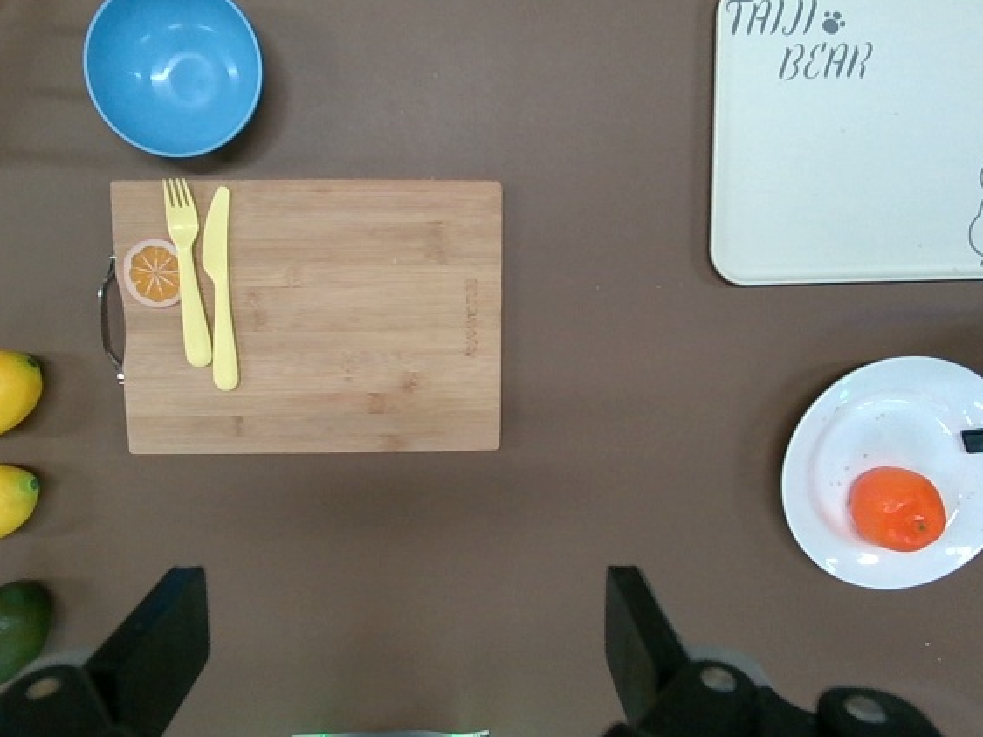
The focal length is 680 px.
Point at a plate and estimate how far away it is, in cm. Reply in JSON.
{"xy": [896, 413], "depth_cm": 63.5}
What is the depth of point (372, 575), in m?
0.633
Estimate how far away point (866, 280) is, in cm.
61.5
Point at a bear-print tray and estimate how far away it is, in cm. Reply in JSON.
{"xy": [858, 98], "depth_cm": 59.0}
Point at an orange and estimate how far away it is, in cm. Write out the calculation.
Location: (152, 282)
Edge pixels: (151, 240), (151, 306)
Size in pixels = 306 - 240 = 66 px
Physical size ≈ 5.6 cm
Distance = focal length × physical size / size in pixels = 680 × 5.6 / 66 = 57.7 cm
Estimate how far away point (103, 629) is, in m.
0.629
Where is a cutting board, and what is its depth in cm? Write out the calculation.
Location: (365, 282)
Edge pixels: (124, 316), (500, 316)
Size in pixels = 500 - 124 = 376 px
Physical size ≈ 32.2 cm
Distance = focal length × physical size / size in pixels = 680 × 32.2 / 376 = 58.2 cm
